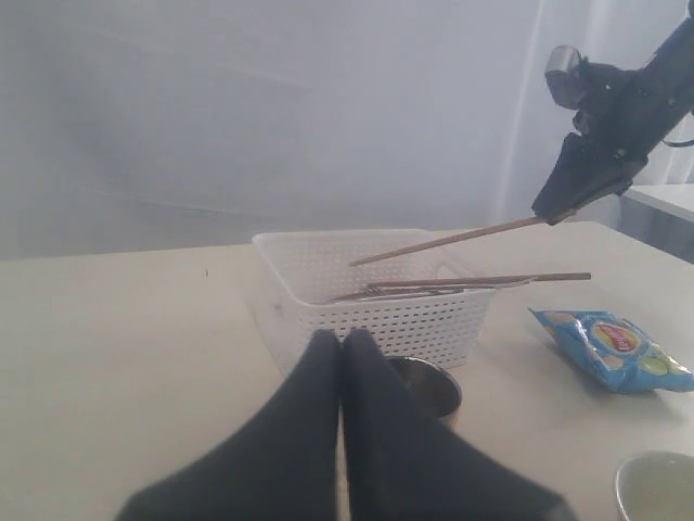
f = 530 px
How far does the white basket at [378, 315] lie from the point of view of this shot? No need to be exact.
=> about 0.45 meters
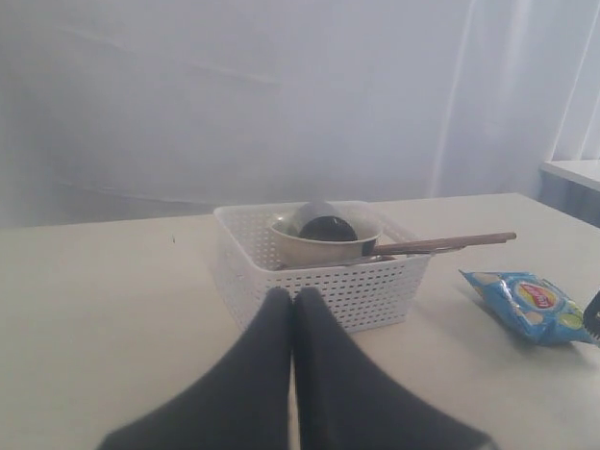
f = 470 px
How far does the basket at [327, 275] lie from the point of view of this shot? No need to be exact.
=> about 0.47 meters
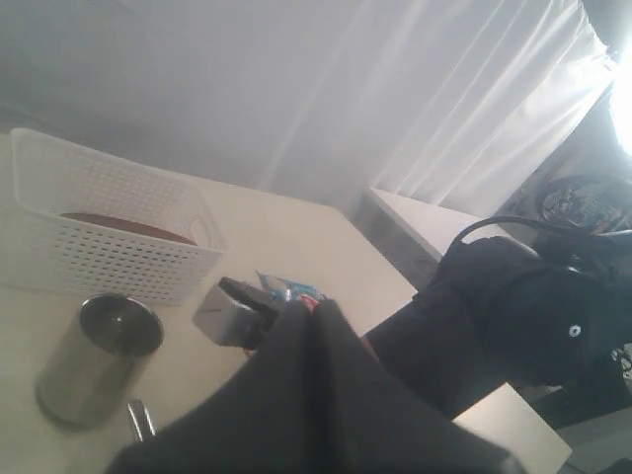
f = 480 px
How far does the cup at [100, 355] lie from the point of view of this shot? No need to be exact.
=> about 0.34 meters
